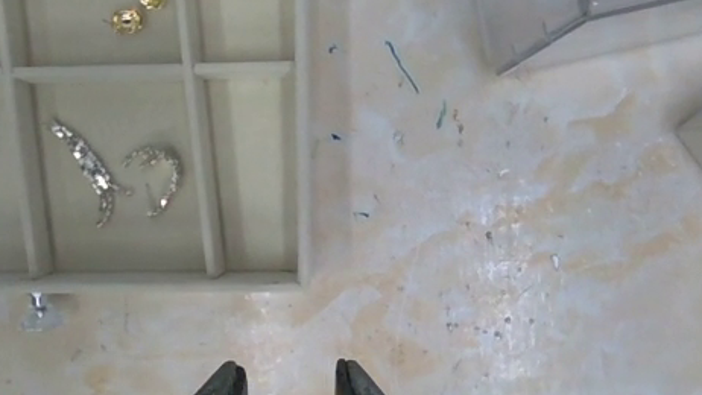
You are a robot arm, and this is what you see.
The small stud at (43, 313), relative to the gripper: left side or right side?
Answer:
Left.
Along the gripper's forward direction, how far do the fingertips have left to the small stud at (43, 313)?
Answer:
3.4 in.
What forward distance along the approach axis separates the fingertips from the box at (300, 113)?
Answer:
5.1 in.
